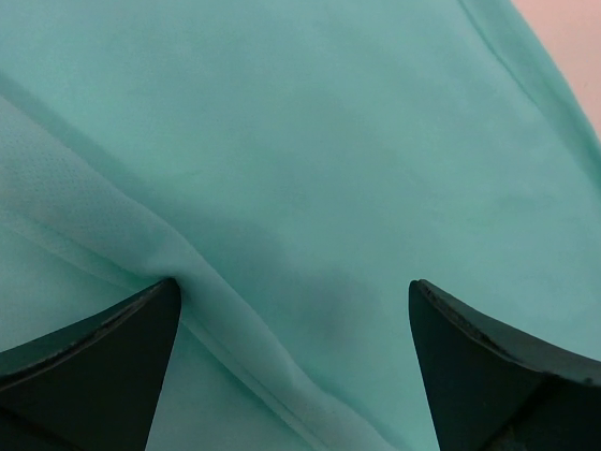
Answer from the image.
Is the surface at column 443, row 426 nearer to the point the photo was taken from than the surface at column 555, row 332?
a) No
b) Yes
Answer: b
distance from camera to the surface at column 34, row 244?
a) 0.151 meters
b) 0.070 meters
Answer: a
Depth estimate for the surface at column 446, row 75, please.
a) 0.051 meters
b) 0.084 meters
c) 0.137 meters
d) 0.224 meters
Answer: d
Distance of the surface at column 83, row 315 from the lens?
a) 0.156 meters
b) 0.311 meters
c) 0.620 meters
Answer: a
